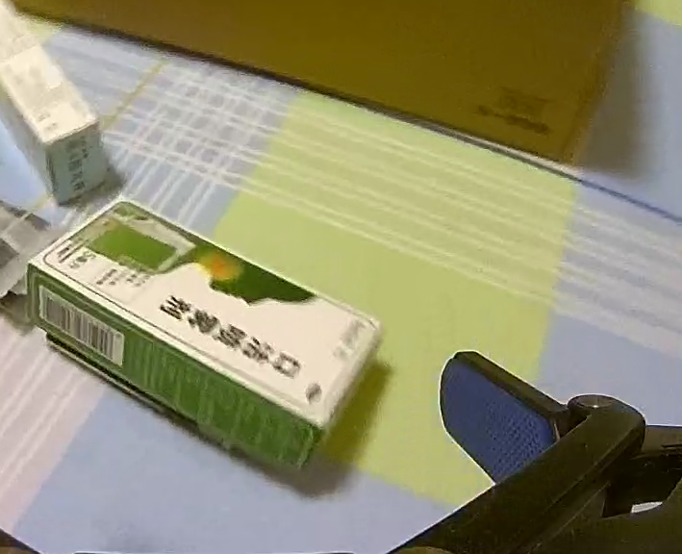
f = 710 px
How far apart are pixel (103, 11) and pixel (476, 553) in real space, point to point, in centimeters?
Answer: 35.5 centimeters.
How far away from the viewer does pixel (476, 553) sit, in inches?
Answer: 2.6 inches.
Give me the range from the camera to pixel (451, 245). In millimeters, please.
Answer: 313 millimeters.
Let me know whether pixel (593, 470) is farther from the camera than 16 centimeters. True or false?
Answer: False.
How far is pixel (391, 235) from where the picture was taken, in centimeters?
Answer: 31.3 centimeters.
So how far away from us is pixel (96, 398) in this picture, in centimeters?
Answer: 25.2 centimeters.
